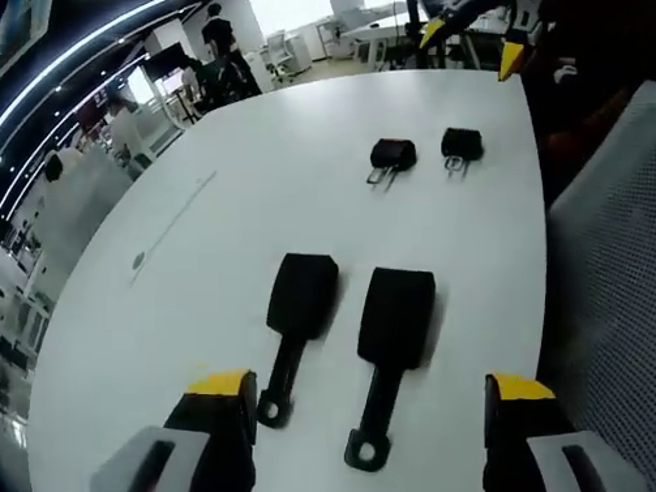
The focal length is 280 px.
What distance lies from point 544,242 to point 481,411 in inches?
6.40

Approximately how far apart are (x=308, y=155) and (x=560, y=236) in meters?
0.358

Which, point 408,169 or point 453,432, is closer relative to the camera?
point 453,432

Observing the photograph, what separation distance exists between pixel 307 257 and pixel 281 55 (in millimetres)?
4172

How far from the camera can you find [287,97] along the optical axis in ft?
2.108

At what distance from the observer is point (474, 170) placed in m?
0.280

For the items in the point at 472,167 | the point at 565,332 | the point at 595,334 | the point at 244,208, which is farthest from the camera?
the point at 244,208

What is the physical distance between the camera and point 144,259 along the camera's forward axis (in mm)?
429

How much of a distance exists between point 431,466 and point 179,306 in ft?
1.074

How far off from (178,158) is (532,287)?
2.735 ft

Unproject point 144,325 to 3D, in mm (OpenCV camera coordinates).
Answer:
(-271, 114, 326)

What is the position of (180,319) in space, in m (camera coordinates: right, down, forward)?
(-0.188, 0.091, 0.305)

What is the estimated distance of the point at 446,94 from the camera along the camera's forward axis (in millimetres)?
407

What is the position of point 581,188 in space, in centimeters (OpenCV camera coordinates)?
(22.8, -5.2, 16.9)

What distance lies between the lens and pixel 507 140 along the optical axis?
290 millimetres

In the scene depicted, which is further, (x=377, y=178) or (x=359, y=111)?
(x=359, y=111)

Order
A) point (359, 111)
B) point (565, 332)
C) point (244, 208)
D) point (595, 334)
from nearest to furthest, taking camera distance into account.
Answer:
1. point (595, 334)
2. point (565, 332)
3. point (244, 208)
4. point (359, 111)

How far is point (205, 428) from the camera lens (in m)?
0.066

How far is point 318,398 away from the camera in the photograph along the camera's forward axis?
7.79 inches

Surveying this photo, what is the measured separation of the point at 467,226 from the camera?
24.1cm

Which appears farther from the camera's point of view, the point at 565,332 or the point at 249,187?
the point at 249,187

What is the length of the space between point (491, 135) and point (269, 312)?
350 millimetres

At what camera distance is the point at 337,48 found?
10.719 feet
